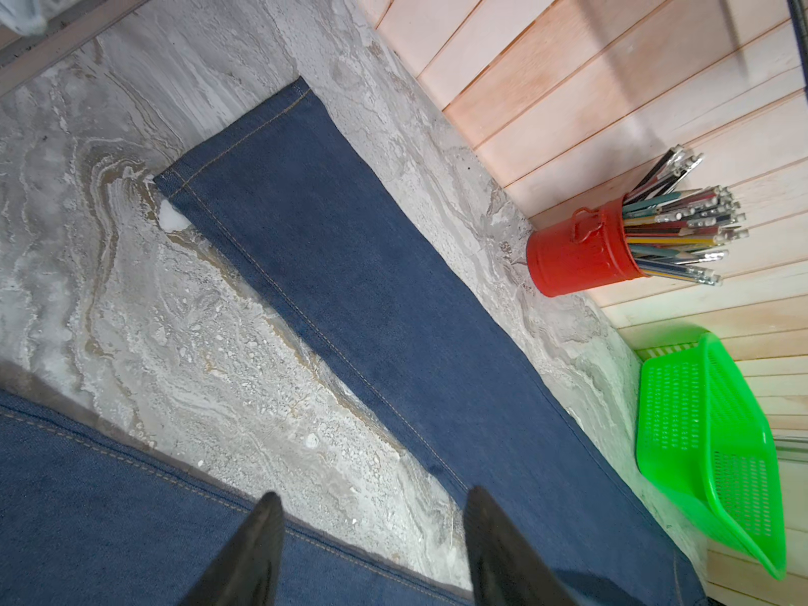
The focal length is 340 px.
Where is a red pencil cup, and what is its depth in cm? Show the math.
Position in the image: (580, 255)
Edge pixels: (572, 216), (589, 288)
Span in the image = √((589 - 572)² + (288 - 216)²) = 74 px
True span ≈ 8.6 cm
Depth = focal length · true span / span in the image = 340 · 8.6 / 74 = 39.5 cm
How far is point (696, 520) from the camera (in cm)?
57.4
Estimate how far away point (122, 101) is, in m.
0.23
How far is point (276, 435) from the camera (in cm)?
24.8
